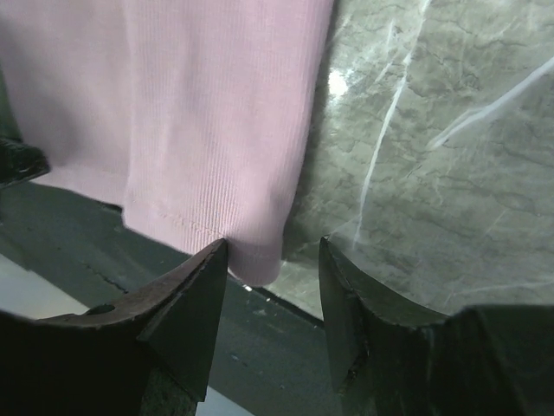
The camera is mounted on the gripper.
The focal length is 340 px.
<question>camera to point column 311, row 376 distance pls
I need it in cm. Digits only.</question>
<answer>19.6</answer>
<question>How far is point column 227, row 151 from me, looking through this camera? I need it in cm. Digits only.</question>
<answer>13.9</answer>
<question>Estimate the true distance between point column 305, row 50 and point column 533, row 85. I need it in cm. Digits only.</question>
<answer>6.7</answer>
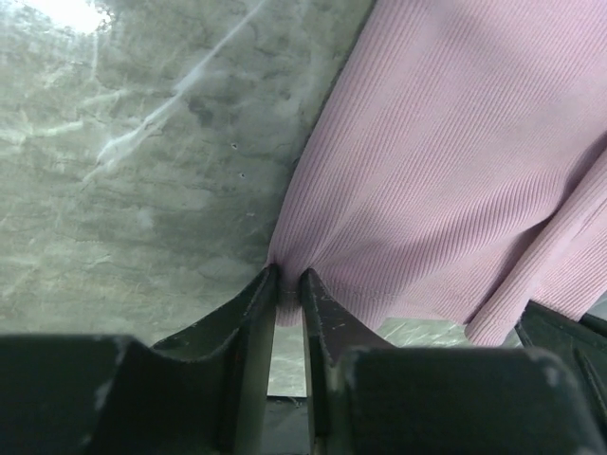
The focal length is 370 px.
<question>camera to point column 60, row 300 distance pls
I need it in cm. Digits only.</question>
<answer>13.4</answer>
<question>How far is point column 236, row 50 from me, looking through this camera? I need it in cm. Digits only.</question>
<answer>9.6</answer>
<question>Estimate the true distance between point column 490, row 63 and point column 29, row 97. I need it in cm. Digits only.</question>
<answer>12.9</answer>
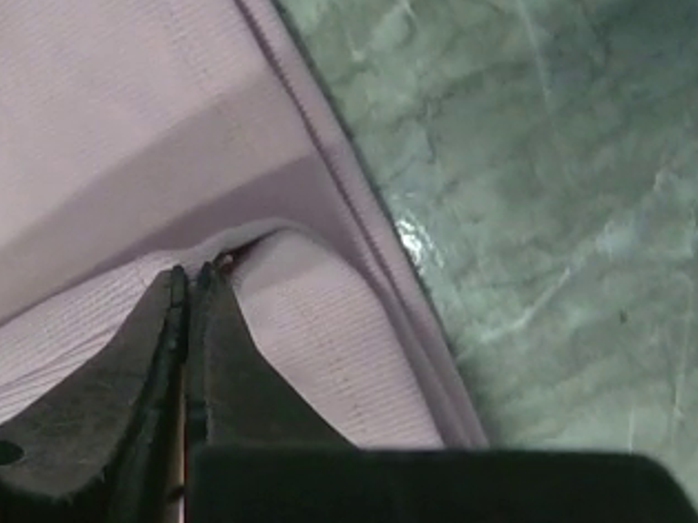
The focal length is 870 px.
<question>camera to point column 220, row 428 distance pls
I need it in cm. Digits only.</question>
<answer>8.3</answer>
<question>How far is point column 521, row 426 from me, looking through this camera? I need it in cm. Digits only.</question>
<answer>21.9</answer>
<question>Estimate the true distance between point column 220, row 428 and point column 271, row 118. I need it in cm. Digits only.</question>
<answer>12.3</answer>
